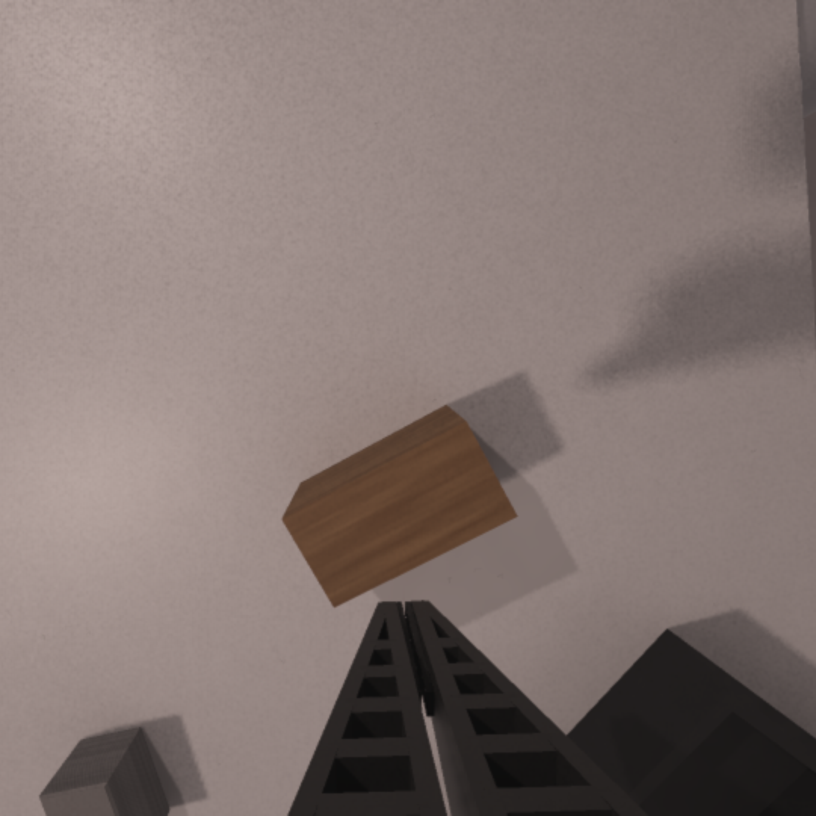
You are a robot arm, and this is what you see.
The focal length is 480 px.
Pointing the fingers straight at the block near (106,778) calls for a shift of 121 millimeters to the left and 139 millimeters down.
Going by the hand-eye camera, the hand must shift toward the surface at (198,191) up.
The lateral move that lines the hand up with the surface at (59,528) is 153 millimeters to the left.
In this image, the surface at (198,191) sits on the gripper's left.
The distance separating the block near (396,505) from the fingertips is 76 millimeters.
